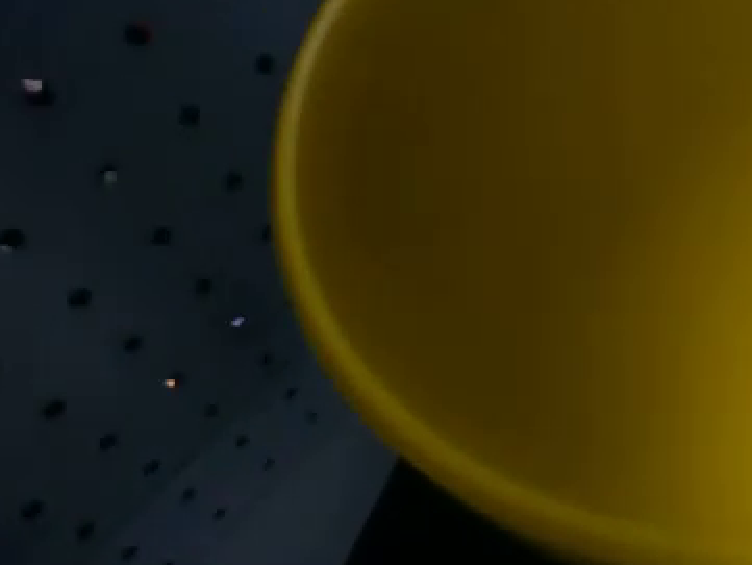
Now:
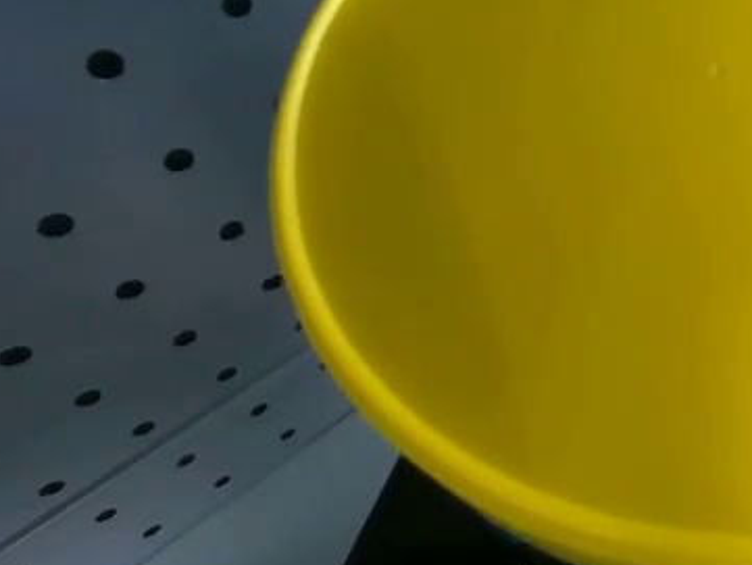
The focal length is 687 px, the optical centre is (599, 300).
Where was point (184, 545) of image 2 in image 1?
[329, 449]
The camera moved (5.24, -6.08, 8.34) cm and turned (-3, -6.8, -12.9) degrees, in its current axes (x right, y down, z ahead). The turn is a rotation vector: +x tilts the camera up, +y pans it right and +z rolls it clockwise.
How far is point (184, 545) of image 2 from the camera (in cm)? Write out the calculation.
In image 1: (329, 449)
Lens distortion: small
Corrected for the turn = (329, 449) rotated by (3, 6.8, 12.9) degrees = (400, 355)
Shift in x = 400 − 184 = 216 px
Pixels from centre = 400 − 599 = -199 px
Depth = (focal length × move right − pixels from centre × move ahead) / shift = (687 × 5.24 − (-199) × 8.34) / 216 = (3599.88 − (-1659.66)) / 216 = 5259.54 / 216 = 24.3 cm
